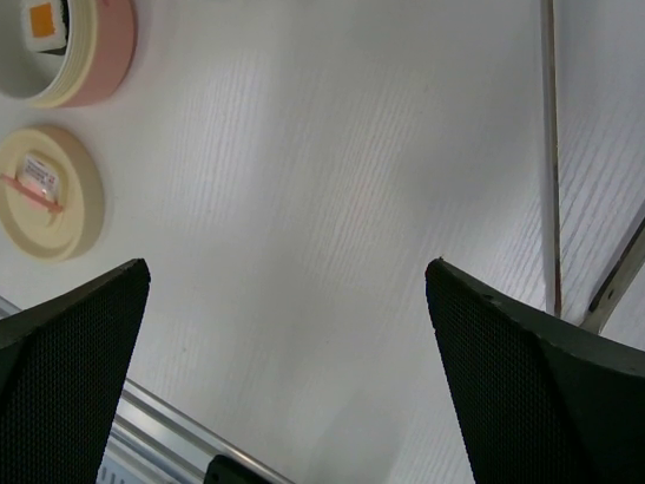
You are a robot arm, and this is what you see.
Which is nearer to bumping into the top border of the picture: the lid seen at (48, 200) or the white sushi-like roll? -> the white sushi-like roll
Which side of the image centre has room free of the lid, left or right? -> right
Of the two upright gridlines in a rule-of-thirds overlay, which one, right or left, is closer to the white sushi-like roll? -> left
